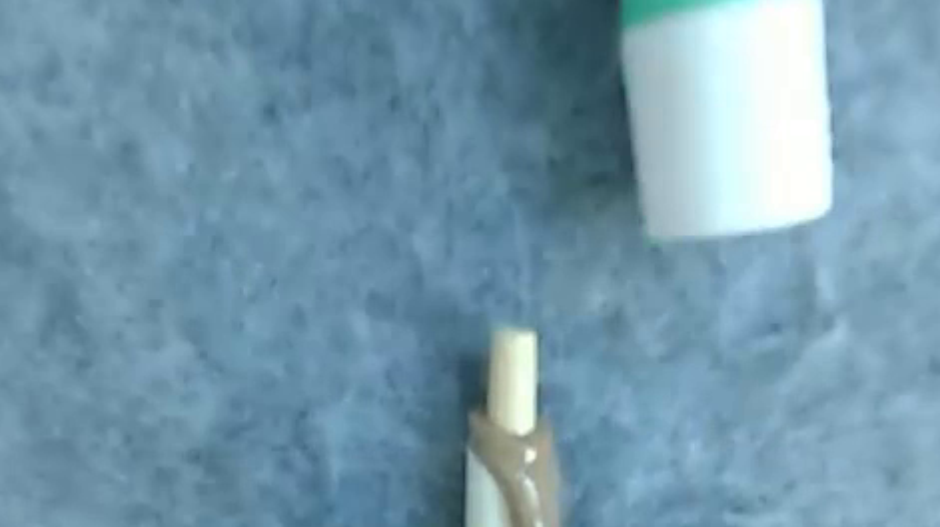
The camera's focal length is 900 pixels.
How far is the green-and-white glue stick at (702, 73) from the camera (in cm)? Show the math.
True size ≈ 2.0 cm
Edge pixels: (623, 79), (826, 66)
Size in pixels = √((826 − 623)² + (79 − 66)²) = 203 px
Depth = focal length × true size / size in pixels = 900 × 2.0 / 203 = 8.9 cm
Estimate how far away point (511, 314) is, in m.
0.113
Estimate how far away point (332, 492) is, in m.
0.119
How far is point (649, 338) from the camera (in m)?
0.113
